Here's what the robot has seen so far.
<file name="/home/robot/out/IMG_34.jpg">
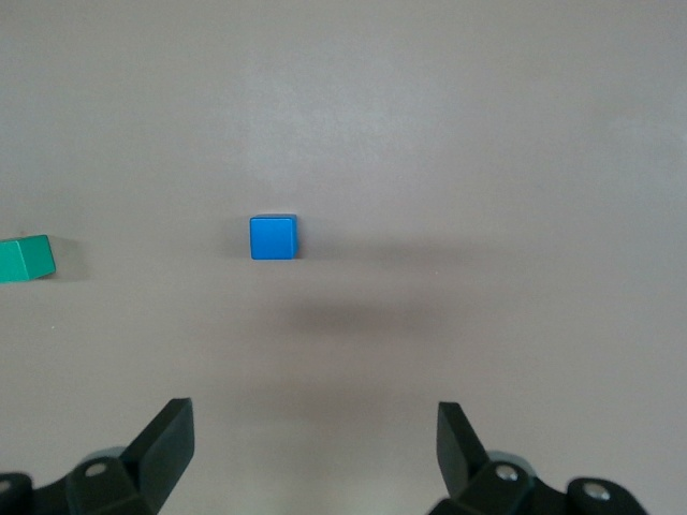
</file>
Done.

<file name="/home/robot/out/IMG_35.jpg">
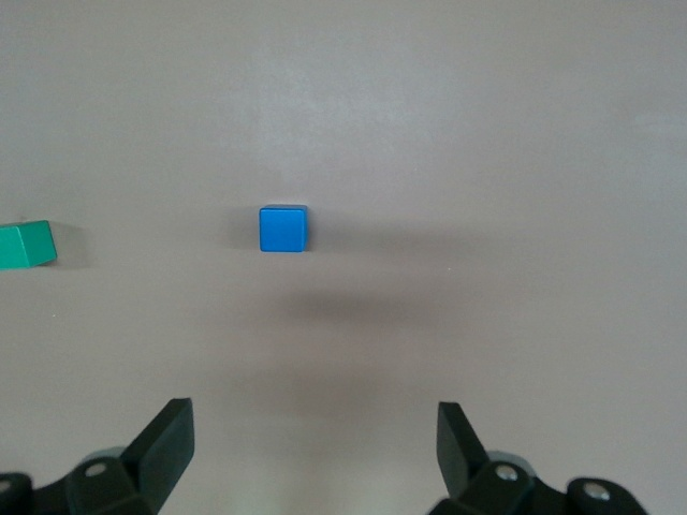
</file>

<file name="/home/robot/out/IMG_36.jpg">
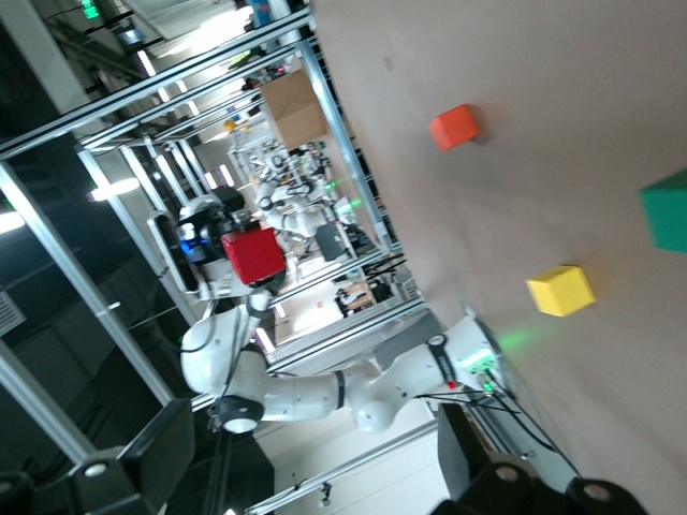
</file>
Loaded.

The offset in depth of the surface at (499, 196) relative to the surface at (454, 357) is -16.0 in.
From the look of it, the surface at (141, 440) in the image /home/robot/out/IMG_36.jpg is 4.7 in from the camera.
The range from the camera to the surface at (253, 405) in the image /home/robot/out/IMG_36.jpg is 41.8 in.
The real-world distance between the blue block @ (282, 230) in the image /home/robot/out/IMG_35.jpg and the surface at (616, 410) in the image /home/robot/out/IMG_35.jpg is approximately 20.7 in.
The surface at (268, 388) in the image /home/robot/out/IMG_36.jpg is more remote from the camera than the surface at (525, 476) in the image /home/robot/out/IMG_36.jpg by 40.8 in.
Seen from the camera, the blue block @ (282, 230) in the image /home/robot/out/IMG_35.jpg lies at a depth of 18.5 in.
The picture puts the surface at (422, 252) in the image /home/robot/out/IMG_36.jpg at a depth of 54.9 in.
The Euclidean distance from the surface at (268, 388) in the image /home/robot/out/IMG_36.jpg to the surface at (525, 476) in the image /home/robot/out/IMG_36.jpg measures 43.7 in.
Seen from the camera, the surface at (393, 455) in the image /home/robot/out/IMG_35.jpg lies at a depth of 23.3 in.
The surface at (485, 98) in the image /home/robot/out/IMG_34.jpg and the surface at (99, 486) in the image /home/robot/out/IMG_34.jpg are 20.7 in apart.
